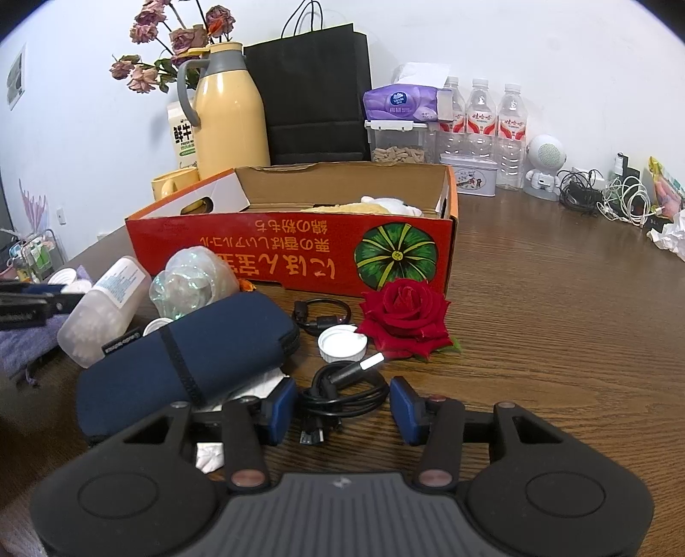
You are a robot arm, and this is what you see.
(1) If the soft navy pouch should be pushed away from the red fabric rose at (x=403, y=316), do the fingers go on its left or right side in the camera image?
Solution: right
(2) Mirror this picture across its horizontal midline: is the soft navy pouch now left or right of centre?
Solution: left
